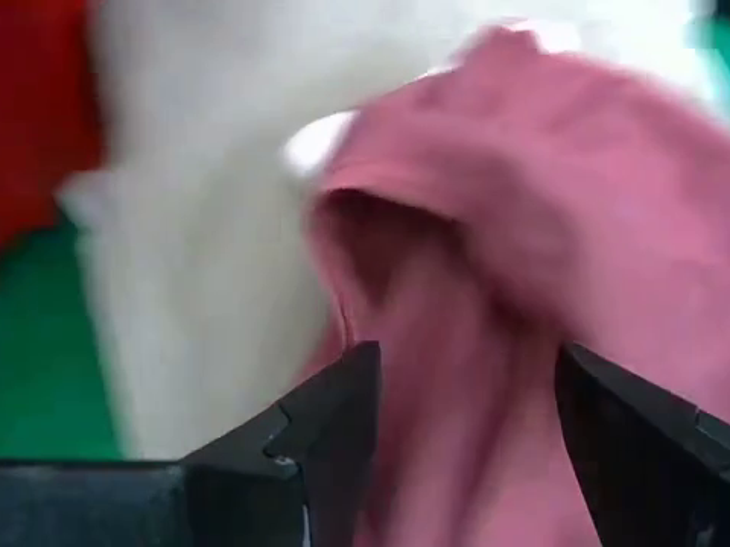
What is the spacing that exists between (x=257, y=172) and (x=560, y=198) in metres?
0.088

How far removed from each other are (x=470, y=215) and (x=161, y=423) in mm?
89

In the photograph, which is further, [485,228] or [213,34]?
[213,34]

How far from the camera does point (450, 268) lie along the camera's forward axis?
12.1cm

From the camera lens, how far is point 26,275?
18.1cm

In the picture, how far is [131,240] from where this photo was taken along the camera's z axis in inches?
5.32

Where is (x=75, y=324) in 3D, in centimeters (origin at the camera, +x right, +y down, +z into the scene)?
(-9.8, 1.7, 17.5)

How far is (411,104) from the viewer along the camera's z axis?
0.430 feet

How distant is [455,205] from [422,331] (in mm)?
31

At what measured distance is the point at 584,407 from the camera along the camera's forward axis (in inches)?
3.29

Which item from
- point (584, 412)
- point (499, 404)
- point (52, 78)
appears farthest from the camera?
point (52, 78)

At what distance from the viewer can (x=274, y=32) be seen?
16.5 centimetres

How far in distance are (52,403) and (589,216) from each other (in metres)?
0.168

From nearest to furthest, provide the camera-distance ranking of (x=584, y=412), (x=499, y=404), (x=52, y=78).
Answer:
(x=584, y=412) → (x=499, y=404) → (x=52, y=78)

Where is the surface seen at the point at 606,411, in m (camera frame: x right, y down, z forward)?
(0.039, 0.022, 0.076)

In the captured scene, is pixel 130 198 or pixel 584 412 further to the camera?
pixel 130 198

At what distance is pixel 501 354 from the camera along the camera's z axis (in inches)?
4.62

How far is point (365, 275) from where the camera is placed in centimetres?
12.5

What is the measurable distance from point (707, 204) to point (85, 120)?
0.220m

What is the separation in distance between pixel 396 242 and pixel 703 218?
0.113 m

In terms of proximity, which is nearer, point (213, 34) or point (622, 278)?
point (622, 278)

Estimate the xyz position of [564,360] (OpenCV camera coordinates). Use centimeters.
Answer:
(3.9, 1.7, 9.3)

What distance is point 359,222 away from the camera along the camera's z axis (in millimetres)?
125
